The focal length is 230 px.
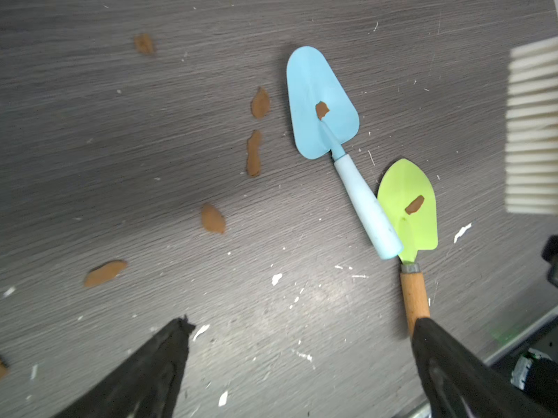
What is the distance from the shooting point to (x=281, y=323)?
8.76 inches

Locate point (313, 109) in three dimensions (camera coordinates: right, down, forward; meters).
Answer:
(0.034, -0.089, 0.218)

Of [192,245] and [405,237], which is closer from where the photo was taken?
[192,245]

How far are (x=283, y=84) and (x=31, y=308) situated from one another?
25.6 cm

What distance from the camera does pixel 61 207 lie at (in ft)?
0.609

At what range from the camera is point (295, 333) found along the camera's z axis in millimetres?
225

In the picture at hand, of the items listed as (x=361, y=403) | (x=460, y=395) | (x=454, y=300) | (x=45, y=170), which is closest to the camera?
(x=460, y=395)

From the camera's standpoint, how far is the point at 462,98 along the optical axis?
26.7 cm

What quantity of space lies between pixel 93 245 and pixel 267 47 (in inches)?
8.40

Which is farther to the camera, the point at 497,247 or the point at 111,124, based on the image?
the point at 497,247

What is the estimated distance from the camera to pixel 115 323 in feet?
0.637

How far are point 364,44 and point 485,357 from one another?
14.98 inches

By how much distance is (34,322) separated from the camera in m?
0.184

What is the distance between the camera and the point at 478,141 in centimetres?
27.3

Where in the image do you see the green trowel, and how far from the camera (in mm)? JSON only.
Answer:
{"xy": [399, 188], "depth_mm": 242}

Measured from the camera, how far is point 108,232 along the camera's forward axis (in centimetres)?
19.2

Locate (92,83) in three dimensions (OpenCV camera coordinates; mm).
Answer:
(-141, -90, 188)

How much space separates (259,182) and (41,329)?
0.188 meters
